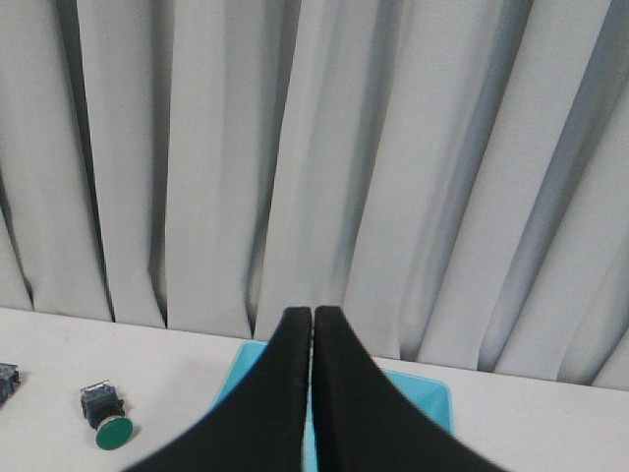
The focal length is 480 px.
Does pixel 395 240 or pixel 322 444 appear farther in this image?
pixel 395 240

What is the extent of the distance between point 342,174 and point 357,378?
50.0 cm

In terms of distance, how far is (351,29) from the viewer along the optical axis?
1.618 ft

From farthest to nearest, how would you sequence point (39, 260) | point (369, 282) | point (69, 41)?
point (39, 260) > point (369, 282) > point (69, 41)

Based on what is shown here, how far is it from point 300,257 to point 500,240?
245mm

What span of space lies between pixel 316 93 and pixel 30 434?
0.49 m

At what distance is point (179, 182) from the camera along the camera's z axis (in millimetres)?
576

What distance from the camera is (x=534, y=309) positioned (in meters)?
0.64

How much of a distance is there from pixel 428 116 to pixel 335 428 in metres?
0.48

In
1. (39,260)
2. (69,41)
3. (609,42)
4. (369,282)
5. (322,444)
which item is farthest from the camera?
(39,260)

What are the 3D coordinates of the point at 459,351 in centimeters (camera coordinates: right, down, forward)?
(20.9, 17.9, 68.8)

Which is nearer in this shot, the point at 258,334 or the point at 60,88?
the point at 60,88

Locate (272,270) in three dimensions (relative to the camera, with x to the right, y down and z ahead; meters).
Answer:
(-0.051, 0.061, 0.635)

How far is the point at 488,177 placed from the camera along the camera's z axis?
55.1cm

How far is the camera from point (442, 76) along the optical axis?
492mm

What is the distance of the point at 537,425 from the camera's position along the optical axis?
24.82 inches

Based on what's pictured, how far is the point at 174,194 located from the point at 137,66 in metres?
0.15

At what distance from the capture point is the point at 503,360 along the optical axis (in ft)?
2.29

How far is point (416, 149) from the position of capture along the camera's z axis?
53.0cm

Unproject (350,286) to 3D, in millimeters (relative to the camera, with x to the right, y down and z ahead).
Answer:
(52, 83, 644)

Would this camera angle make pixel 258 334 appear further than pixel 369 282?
Yes

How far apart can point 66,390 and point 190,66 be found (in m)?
0.42

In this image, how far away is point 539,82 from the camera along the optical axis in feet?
1.60
